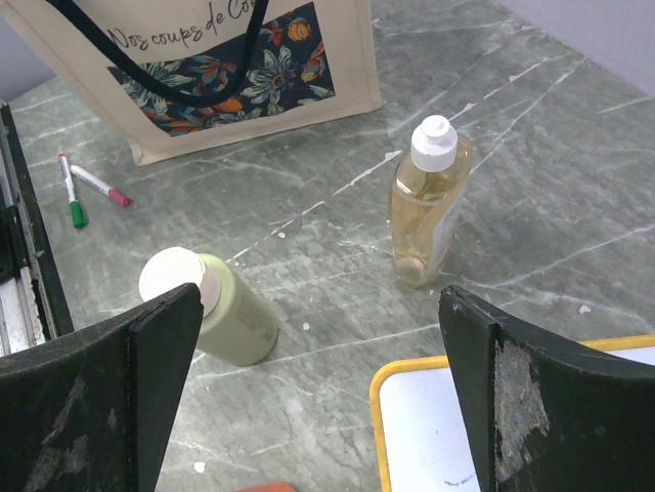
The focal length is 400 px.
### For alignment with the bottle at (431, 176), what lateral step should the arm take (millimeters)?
Right: 69 millimeters.

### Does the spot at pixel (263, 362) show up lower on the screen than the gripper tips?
Yes.

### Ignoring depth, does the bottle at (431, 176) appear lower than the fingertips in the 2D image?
No.

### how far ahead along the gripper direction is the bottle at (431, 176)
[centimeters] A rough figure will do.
13 centimeters.

